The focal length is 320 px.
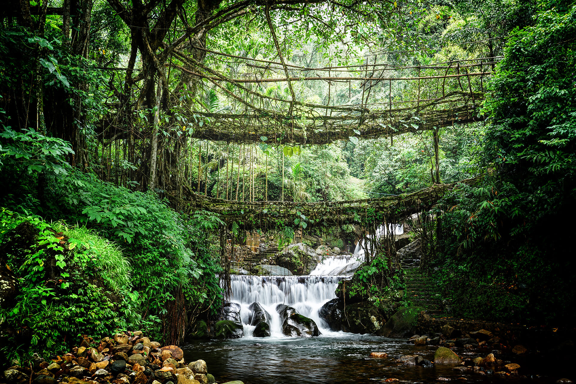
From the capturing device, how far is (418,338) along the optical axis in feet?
27.1

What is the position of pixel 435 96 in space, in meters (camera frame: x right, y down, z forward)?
(4.62, -3.00, 10.12)

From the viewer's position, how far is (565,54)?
6676 mm

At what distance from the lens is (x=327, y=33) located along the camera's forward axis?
8242mm

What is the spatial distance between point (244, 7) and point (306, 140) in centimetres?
415

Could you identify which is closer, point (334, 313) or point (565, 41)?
point (565, 41)

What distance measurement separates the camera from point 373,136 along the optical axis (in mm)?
9805

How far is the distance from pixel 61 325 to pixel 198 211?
17.9ft

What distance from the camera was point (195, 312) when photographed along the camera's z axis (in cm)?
934

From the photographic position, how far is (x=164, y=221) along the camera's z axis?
5871 millimetres

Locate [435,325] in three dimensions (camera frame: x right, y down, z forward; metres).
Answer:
(4.04, 3.66, 8.88)

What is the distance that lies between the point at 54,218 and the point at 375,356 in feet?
21.8

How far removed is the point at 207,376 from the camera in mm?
4934

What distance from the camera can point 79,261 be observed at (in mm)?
3926

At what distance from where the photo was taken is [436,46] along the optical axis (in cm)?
1502

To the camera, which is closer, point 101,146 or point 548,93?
point 548,93

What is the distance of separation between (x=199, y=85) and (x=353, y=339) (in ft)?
27.6

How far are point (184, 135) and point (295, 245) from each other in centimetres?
1087

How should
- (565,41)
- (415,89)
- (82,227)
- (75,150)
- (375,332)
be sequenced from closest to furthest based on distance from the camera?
(82,227) < (75,150) < (565,41) < (375,332) < (415,89)

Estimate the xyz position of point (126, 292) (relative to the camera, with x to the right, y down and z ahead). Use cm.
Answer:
(-221, 138, 443)

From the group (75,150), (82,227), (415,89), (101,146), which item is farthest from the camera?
(415,89)

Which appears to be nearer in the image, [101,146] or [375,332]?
[101,146]

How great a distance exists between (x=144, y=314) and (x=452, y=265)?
881 centimetres
